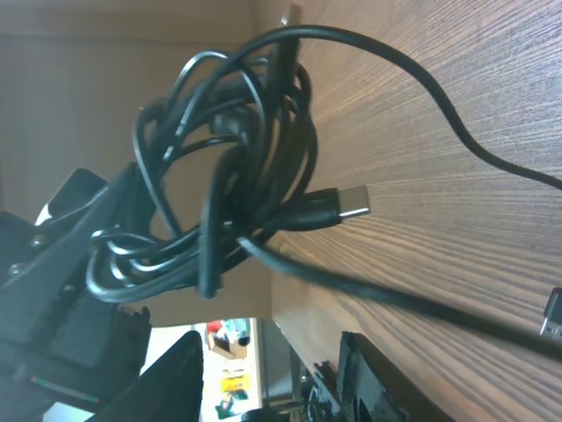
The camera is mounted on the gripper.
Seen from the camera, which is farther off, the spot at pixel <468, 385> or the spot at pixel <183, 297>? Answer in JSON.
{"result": "spot at pixel <183, 297>"}
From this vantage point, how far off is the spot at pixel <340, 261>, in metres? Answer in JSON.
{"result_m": 0.492}
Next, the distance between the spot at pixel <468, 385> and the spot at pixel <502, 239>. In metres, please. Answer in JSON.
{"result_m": 0.114}
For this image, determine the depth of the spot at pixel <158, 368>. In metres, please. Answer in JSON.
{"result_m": 0.071}
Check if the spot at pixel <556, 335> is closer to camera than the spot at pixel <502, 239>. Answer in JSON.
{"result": true}
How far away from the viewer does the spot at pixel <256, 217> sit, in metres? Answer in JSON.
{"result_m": 0.111}
